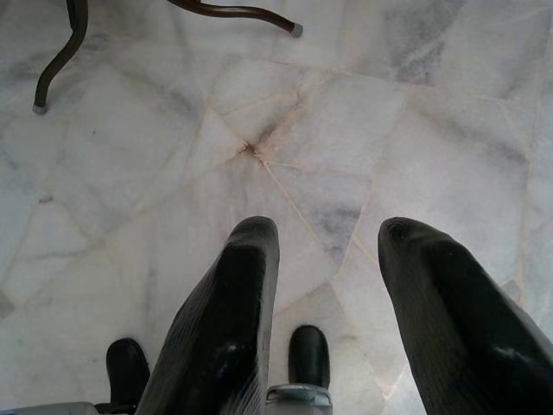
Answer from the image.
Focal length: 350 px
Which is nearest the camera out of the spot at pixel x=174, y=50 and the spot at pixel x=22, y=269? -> the spot at pixel x=22, y=269
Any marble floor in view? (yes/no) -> yes
